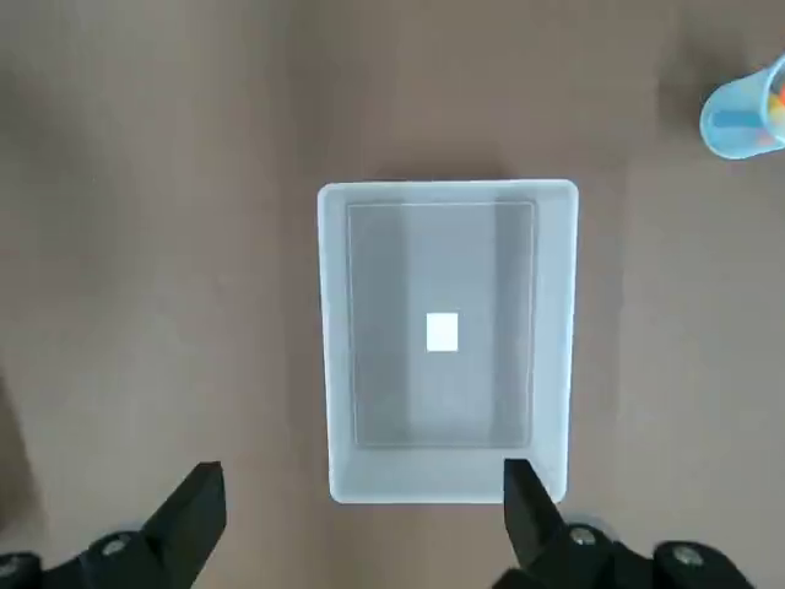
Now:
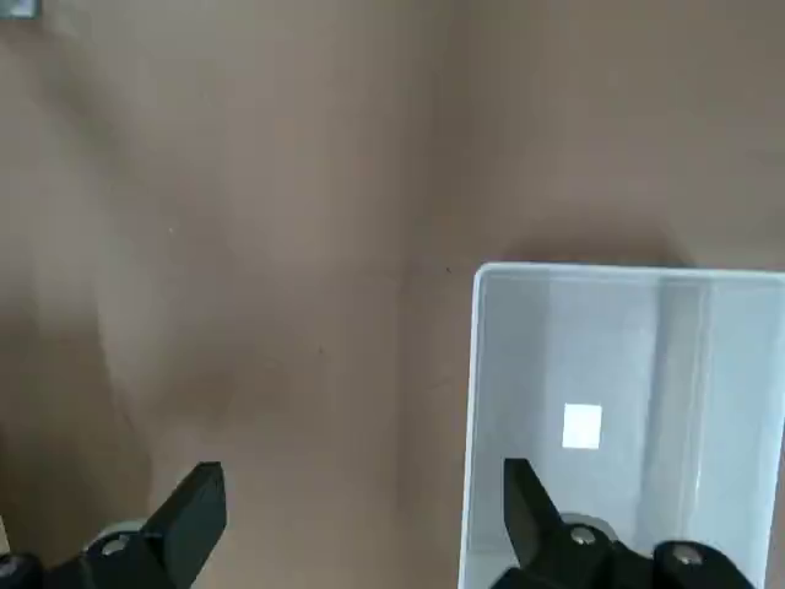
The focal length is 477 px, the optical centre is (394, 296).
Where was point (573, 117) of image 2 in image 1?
[408, 58]
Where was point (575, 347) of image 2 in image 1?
[429, 261]
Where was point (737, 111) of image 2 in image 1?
[543, 46]
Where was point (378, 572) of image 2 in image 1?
[282, 476]
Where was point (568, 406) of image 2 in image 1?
[429, 315]
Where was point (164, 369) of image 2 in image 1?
[71, 314]
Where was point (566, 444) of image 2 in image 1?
[430, 349]
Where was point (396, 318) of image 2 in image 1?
[273, 249]
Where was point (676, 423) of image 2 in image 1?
[519, 320]
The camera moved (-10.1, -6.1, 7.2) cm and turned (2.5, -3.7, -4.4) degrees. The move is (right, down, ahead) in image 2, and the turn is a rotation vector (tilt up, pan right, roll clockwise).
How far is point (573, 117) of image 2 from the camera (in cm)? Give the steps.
Same point in image 1: (408, 58)
Lens distortion: small
Corrected for the turn = (408, 58) rotated by (-2.5, 3.7, 4.4) degrees = (455, 85)
Parallax in x = 455 - 573 = -118 px
Pixels from centre = 455 - 394 = 61 px
Depth = (focal length × move right - pixels from centre × move ahead) / parallax = (477 × (-10.1) - 61 × 7.2) / (-118) = (-4817.7 - 439.2) / (-118) = -5256.9 / (-118) = 44.5 cm
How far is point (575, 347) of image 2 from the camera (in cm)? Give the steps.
Same point in image 1: (429, 261)
Lens distortion: small
Corrected for the turn = (429, 261) rotated by (-2.5, 3.7, 4.4) degrees = (462, 286)
Parallax in x = 462 - 575 = -113 px
Pixels from centre = 462 - 394 = 68 px
Depth = (focal length × move right - pixels from centre × move ahead) / parallax = (477 × (-10.1) - 68 × 7.2) / (-113) = (-4817.7 - 489.6) / (-113) = -5307.3 / (-113) = 47.0 cm
